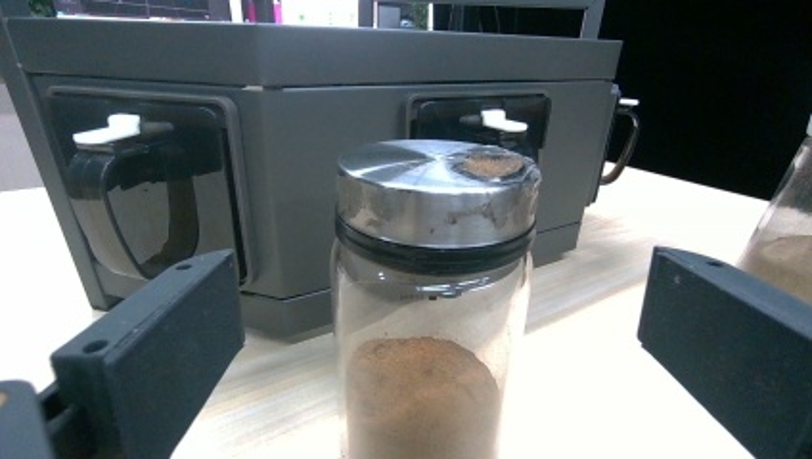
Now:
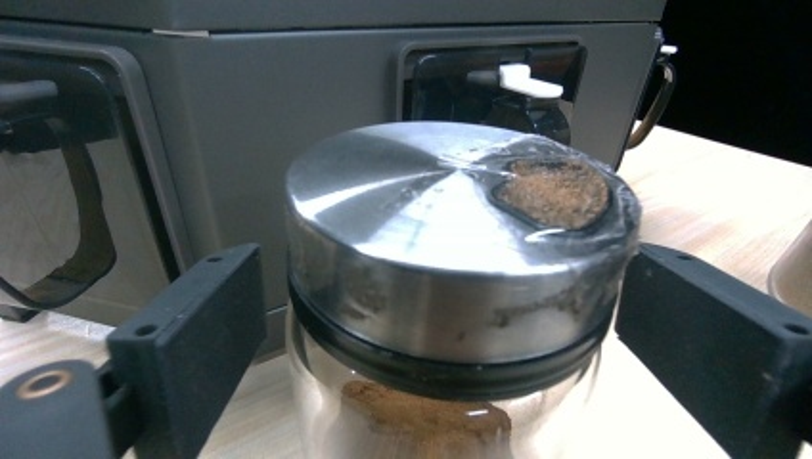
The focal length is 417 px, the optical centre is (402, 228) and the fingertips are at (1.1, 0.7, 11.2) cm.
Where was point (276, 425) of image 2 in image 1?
[309, 384]
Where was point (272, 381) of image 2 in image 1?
[306, 355]
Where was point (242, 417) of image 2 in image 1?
[282, 378]
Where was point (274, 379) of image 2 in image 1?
[308, 354]
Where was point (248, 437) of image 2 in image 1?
[287, 390]
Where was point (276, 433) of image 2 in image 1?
[309, 388]
